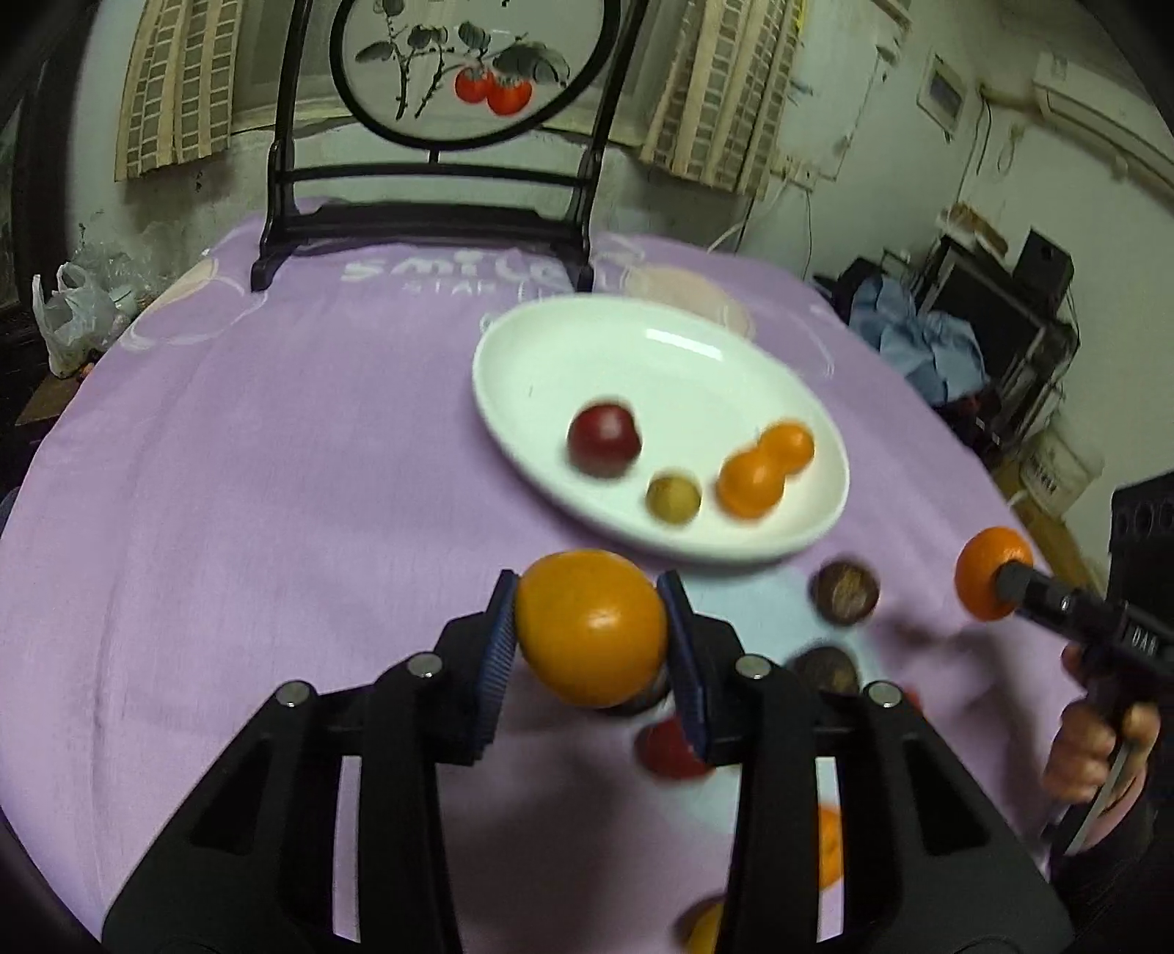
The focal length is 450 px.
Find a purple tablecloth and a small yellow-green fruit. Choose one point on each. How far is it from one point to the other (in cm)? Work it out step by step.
Purple tablecloth: pixel (257, 478), depth ~ 18.5 cm
Small yellow-green fruit: pixel (673, 500), depth ~ 21.2 cm
Offset across the image ~ 20.9 cm
Depth offset = 21.2 - 18.5 = 2.7 cm
Distance = sqrt(offset across the image**2 + depth offset**2) = sqrt(20.9**2 + 2.7**2) = 21.1 cm
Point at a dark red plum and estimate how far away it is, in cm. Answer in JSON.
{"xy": [604, 441], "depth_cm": 21.8}
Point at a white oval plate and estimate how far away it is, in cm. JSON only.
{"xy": [661, 360], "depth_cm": 35.0}
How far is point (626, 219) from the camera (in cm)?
103.4
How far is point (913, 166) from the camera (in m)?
0.94
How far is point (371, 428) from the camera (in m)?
0.23
